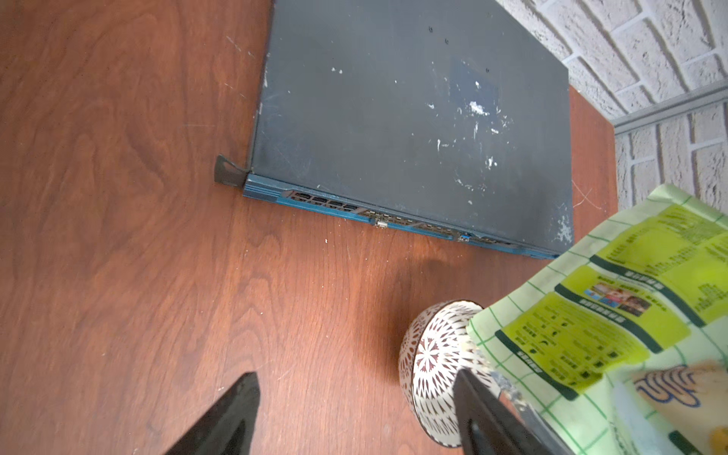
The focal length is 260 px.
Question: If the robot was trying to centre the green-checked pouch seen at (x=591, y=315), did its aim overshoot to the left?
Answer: yes

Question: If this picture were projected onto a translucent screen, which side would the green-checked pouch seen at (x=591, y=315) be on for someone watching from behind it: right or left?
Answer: left

